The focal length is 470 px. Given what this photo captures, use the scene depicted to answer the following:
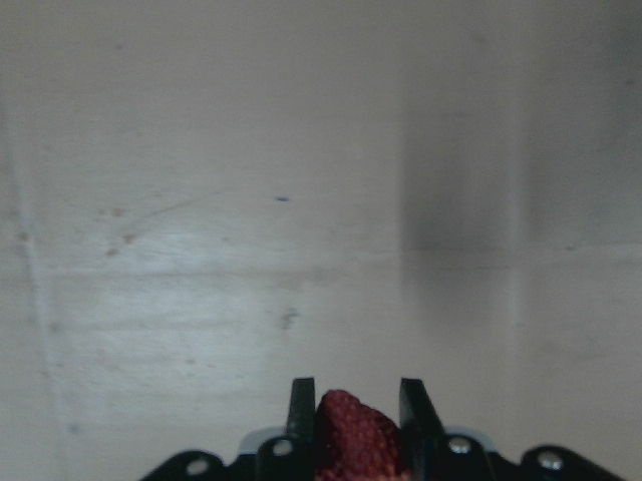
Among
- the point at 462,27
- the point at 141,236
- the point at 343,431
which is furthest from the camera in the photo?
the point at 141,236

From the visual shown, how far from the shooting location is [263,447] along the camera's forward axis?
114mm

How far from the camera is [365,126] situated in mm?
217

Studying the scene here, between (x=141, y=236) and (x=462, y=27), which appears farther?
(x=141, y=236)

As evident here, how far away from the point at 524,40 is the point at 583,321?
13.7cm

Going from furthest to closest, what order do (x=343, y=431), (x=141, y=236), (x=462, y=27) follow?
(x=141, y=236)
(x=462, y=27)
(x=343, y=431)

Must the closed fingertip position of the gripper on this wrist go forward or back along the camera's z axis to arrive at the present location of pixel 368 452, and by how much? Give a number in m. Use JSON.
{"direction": "back", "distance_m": 0.027}

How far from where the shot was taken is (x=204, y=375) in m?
0.245

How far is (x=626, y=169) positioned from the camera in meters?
0.215

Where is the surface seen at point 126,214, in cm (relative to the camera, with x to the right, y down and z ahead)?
(-9.6, -1.3, 23.0)

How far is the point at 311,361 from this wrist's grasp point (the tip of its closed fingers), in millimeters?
83

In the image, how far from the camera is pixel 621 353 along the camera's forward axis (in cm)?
23.3

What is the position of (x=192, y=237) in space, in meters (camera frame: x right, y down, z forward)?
(-0.065, -0.002, 0.231)

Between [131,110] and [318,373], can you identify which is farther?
[318,373]

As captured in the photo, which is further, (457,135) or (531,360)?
(531,360)

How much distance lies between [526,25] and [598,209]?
0.299 ft

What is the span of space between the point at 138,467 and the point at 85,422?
3.8cm

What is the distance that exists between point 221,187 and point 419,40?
0.114 meters

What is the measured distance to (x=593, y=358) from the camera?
234 millimetres

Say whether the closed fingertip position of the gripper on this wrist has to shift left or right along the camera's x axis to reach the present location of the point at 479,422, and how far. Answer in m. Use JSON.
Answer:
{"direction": "right", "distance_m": 0.070}

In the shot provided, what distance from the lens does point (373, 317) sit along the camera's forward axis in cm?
23.5

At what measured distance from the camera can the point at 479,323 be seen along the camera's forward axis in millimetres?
233

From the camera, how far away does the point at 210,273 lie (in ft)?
0.767

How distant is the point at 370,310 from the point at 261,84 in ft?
0.396

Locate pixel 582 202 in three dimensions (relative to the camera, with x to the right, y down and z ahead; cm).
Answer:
(12.2, -1.8, 21.9)

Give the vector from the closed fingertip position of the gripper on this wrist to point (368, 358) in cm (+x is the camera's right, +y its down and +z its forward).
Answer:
(1.2, 0.2, 7.9)

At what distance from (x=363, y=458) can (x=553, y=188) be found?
6.13 inches
